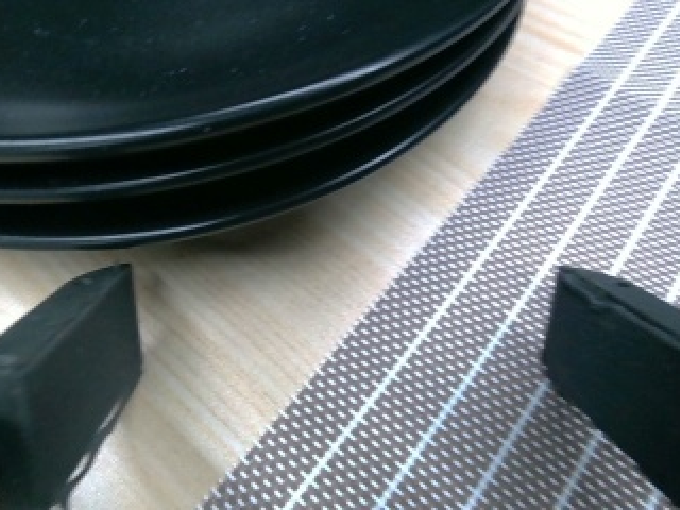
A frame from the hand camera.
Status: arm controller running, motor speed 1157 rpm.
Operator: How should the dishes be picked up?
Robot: Grip the rim gently and keep them level.
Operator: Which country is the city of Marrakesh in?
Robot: Marrakesh is in Morocco.
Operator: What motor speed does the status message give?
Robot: 1157 rpm.
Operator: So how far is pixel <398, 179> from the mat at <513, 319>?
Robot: 4.5 cm
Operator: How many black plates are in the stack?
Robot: There are three black plates in the stack.
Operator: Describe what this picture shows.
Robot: A robot gripper's two dark fingers are over a light wooden surface, with some stacked black dishes and a woven striped placemat nearby.
